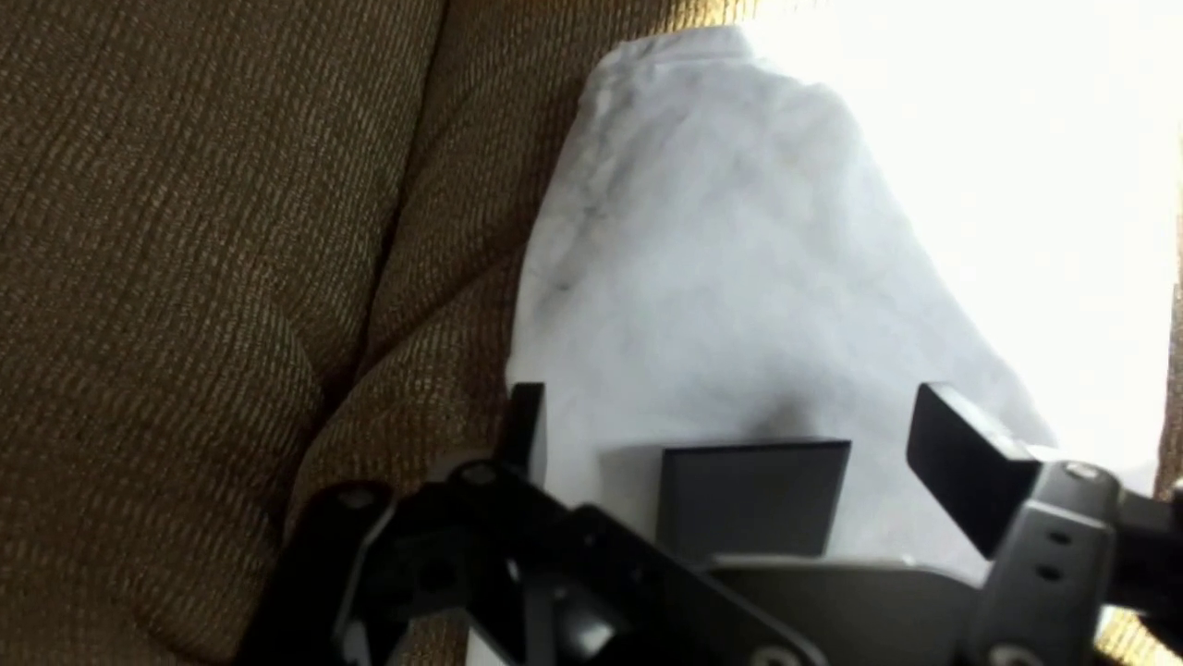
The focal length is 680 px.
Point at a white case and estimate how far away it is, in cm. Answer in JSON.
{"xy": [702, 259], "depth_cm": 19.1}
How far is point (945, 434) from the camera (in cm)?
14.3
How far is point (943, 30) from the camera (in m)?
0.225
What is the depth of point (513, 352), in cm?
19.3
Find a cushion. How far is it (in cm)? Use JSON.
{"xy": [481, 203], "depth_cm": 24.4}
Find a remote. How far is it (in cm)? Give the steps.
Location: (752, 499)
Endpoints: (658, 507), (839, 497)
Span in pixels = √((839 − 658)² + (507 − 497)²) = 181 px
Real span ≈ 4.9 cm
Depth = focal length × real span ÷ span in pixels = 680 × 4.9 ÷ 181 = 18.4 cm
